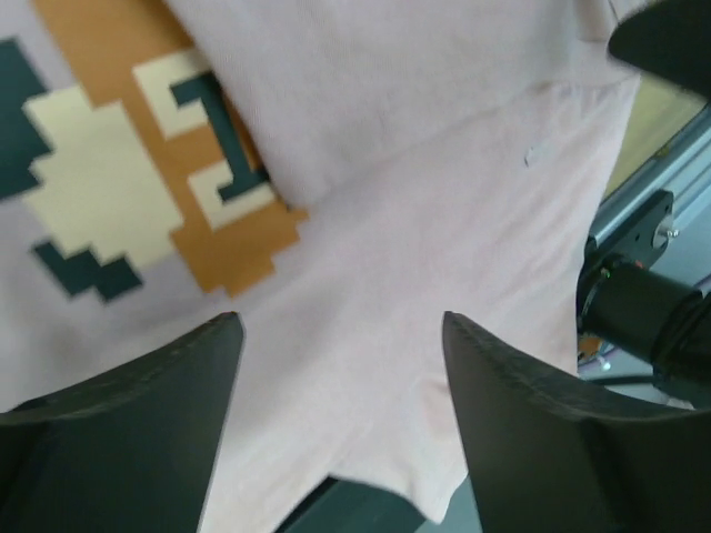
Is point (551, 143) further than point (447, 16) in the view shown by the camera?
Yes

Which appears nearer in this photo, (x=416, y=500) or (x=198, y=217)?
(x=198, y=217)

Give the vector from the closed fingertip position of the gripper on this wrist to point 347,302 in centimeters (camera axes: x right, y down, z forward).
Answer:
(0.1, -0.2, 5.2)

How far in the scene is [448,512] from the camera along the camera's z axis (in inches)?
14.15

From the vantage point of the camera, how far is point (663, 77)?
0.13 meters

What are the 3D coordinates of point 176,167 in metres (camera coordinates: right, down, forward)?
(-0.058, -0.033, 0.137)

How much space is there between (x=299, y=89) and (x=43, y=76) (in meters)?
0.07

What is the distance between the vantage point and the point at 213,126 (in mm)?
138

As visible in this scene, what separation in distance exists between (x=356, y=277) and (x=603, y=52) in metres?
0.18

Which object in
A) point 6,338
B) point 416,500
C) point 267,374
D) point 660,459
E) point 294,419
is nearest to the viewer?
point 660,459

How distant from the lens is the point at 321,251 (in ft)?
0.60

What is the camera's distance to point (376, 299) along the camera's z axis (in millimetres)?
212

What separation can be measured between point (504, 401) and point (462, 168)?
143 millimetres

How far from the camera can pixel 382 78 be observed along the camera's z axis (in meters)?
0.17

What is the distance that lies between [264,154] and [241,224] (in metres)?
0.03

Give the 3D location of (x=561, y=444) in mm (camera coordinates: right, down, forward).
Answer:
(30, 26, 65)

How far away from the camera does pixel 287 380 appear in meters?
0.20

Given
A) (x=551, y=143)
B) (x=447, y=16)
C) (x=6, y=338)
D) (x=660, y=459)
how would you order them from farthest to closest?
(x=551, y=143)
(x=447, y=16)
(x=6, y=338)
(x=660, y=459)

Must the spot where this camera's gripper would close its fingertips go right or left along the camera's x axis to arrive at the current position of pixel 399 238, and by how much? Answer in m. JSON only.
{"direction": "right", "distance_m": 0.025}

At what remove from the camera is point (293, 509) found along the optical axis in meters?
0.24

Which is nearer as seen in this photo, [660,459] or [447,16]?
[660,459]

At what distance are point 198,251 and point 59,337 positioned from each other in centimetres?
5.1

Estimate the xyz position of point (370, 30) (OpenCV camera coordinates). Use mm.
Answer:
(4, -87, 155)

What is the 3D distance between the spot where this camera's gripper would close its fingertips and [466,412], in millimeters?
51

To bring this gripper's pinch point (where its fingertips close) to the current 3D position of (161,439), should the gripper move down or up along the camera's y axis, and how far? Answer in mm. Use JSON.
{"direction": "down", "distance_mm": 19}

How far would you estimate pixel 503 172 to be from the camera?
8.88 inches

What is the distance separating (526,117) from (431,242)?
0.08 metres
